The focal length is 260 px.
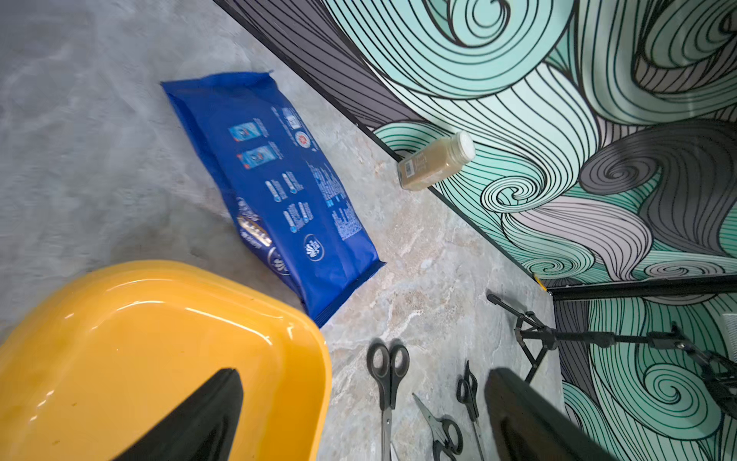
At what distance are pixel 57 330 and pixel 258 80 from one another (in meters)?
0.241

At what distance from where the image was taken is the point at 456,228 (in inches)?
19.13

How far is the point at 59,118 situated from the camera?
17.6 cm

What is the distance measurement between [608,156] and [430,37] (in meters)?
0.326

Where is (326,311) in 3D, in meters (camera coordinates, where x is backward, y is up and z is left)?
(-0.260, -0.072, 0.038)

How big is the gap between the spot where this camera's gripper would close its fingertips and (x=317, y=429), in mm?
120

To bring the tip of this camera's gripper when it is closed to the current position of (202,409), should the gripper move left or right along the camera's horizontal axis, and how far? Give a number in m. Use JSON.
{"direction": "left", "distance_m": 0.046}

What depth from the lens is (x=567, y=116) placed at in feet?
1.149

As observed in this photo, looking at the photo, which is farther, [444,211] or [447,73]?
[444,211]

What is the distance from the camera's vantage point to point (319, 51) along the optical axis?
326 millimetres

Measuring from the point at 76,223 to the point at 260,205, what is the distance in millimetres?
114

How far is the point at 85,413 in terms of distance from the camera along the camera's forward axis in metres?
0.154

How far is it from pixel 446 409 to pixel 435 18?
462 millimetres

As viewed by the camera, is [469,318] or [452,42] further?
[469,318]

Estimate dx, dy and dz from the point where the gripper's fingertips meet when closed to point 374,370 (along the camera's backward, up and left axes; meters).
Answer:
(-0.196, -0.093, -0.012)

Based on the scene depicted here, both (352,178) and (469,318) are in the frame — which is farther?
(469,318)

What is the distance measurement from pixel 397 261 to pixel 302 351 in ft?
0.617

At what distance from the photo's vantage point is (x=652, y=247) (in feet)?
1.808

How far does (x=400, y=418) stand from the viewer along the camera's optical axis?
310mm

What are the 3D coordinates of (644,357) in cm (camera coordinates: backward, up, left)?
(-62.6, -27.8, -68.4)

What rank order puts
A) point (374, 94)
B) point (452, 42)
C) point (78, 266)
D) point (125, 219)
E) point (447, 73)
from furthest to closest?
point (374, 94) → point (447, 73) → point (452, 42) → point (125, 219) → point (78, 266)

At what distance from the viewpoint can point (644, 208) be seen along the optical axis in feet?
1.516

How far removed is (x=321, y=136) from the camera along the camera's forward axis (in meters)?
0.320

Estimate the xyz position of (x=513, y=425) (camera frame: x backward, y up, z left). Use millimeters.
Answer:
(-79, -54, -46)

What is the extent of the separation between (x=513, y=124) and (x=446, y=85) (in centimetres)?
11.6

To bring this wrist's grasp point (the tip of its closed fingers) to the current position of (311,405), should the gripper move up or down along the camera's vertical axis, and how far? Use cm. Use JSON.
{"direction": "down", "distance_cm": 6.9}

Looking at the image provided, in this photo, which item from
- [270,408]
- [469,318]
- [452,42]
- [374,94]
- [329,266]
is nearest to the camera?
[270,408]
